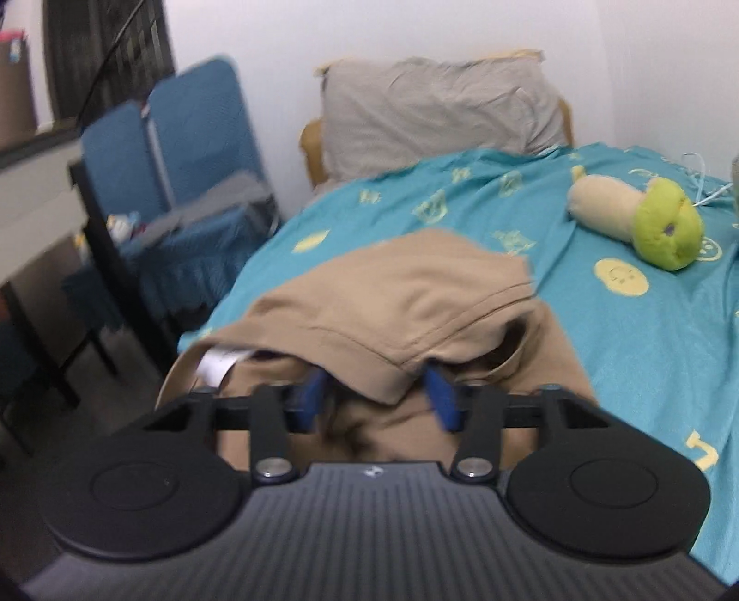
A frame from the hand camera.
Operator: How far are the plush toy near x=642, y=217 and the point at x=330, y=81 from each other?
Robot: 83.7 cm.
Operator: Which is farther from the spot the photo was taken from, the pillow near x=434, y=111 or the bed near x=601, y=361?
Robot: The pillow.
Operator: the point at x=275, y=101 or the plush toy near x=642, y=217 nearer to camera
Robot: The plush toy near x=642, y=217.
Operator: What is the distance between the point at x=275, y=101 and the bed near x=601, y=361, measured point to point?
Robot: 114.2 cm.
Operator: How far from the camera would you say the point at x=168, y=151 is?
Robot: 100.4 cm.
